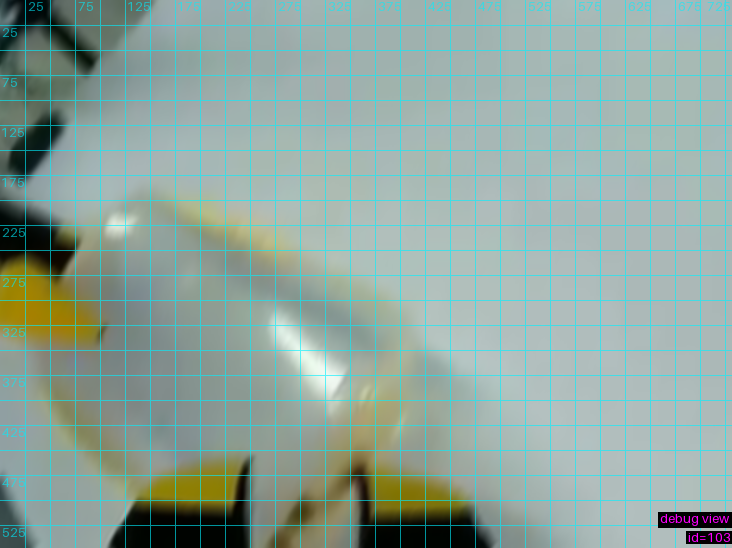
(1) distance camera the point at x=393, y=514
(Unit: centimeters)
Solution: The point at x=393, y=514 sits about 8.3 cm away.
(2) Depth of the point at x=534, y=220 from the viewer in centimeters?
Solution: 21.6 cm from the camera.
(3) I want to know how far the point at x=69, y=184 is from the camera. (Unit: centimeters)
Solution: I'd estimate 38.8 cm.
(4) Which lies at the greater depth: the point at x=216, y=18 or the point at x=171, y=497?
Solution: The point at x=216, y=18 is more distant.
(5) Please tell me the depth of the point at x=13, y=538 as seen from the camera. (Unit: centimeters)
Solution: Its depth is about 22.5 cm.
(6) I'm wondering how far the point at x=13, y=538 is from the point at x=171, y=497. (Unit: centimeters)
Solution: Roughly 31.2 cm in a straight line.
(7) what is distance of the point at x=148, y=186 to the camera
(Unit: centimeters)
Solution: Looks like 33.1 cm.
